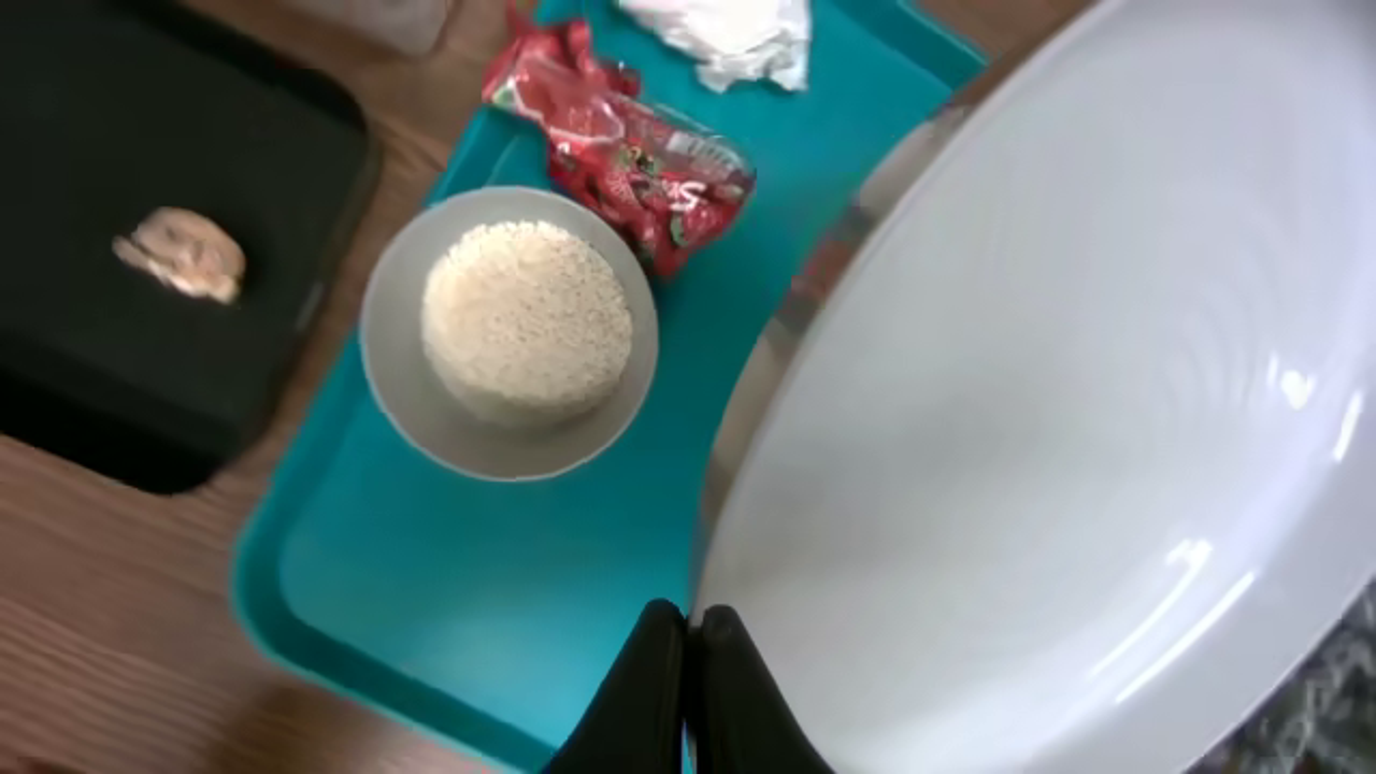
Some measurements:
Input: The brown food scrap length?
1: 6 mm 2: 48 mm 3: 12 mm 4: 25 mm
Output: 2
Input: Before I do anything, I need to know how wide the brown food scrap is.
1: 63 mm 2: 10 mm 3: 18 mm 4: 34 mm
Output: 4
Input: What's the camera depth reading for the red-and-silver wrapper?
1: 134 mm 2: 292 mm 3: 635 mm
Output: 2
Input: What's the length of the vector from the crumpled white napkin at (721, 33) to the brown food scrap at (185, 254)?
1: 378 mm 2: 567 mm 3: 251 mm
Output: 3
